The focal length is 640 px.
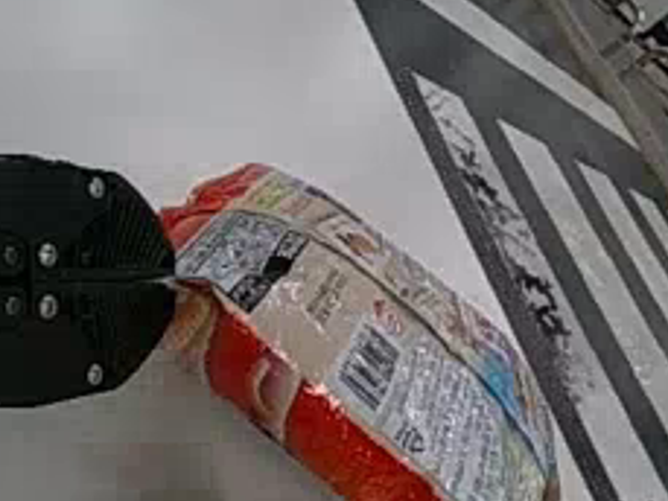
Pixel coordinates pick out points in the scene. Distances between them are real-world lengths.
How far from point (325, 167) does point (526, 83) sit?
421.5 centimetres

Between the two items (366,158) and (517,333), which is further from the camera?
(517,333)

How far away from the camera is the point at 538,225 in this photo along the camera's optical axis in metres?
2.897

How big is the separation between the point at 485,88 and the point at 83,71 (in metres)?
3.459

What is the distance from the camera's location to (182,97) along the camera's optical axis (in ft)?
1.282

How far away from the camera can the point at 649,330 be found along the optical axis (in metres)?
3.164

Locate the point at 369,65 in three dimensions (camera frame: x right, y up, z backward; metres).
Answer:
(0.034, 0.174, -0.602)

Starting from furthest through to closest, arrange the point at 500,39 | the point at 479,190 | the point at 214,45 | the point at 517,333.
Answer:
the point at 500,39, the point at 479,190, the point at 517,333, the point at 214,45

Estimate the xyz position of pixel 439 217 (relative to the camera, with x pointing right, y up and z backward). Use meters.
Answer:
(0.087, 0.027, -0.518)

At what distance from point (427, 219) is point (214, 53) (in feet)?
0.654

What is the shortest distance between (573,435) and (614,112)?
16.047 ft

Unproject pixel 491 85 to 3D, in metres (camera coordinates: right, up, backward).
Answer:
(0.927, 0.965, -3.706)

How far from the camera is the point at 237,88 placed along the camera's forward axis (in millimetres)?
434

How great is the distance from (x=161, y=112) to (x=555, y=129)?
4.133 metres

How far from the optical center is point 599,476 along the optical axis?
1994 millimetres

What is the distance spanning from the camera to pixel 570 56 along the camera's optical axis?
615.4 centimetres

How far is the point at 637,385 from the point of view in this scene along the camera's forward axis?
2.644 metres

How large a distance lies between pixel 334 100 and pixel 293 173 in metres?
0.122

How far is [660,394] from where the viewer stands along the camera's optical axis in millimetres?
2762

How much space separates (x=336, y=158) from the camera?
18.38 inches

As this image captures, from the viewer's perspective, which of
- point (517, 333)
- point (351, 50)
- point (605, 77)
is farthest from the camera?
point (605, 77)

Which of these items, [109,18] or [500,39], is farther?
[500,39]
